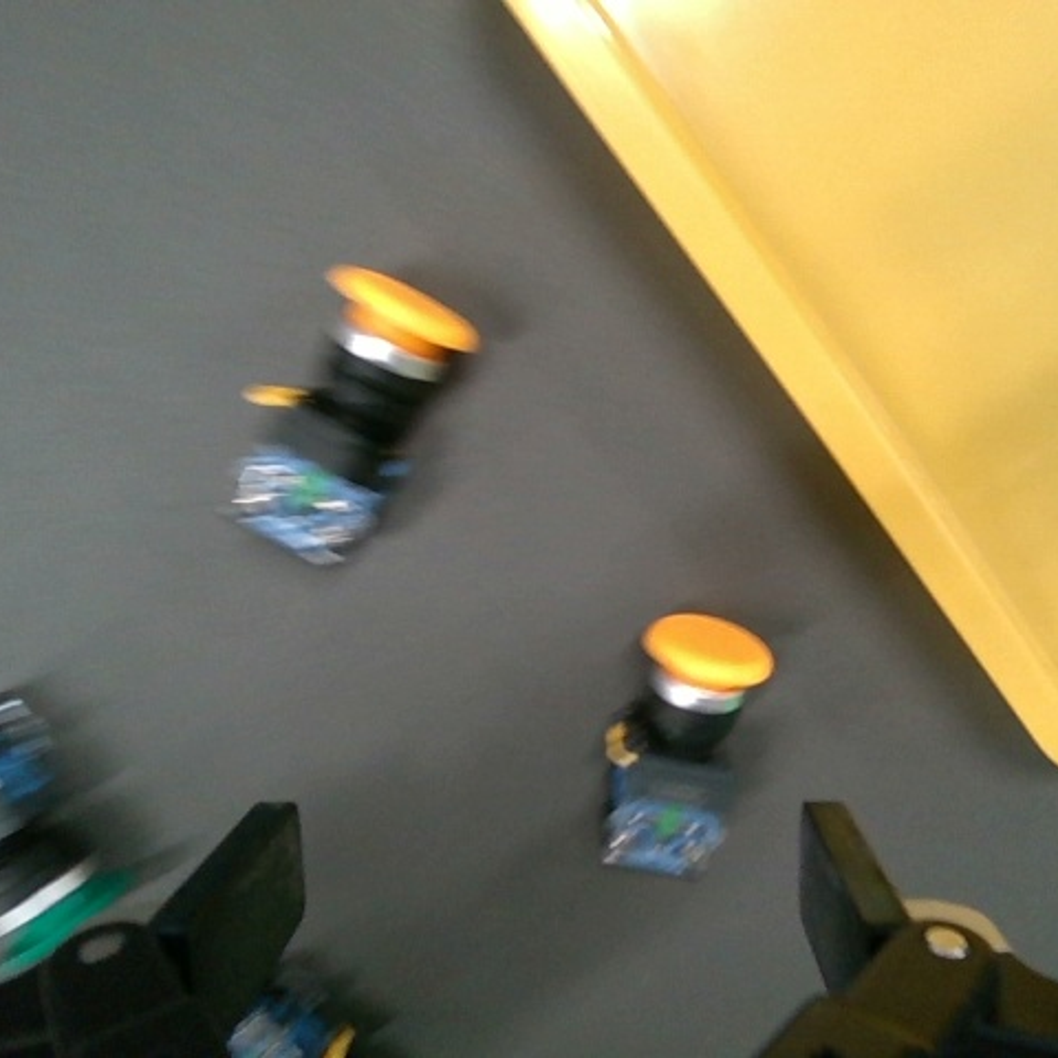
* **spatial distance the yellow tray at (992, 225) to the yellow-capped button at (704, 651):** 15.4 cm
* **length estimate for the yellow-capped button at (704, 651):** 4.0 cm
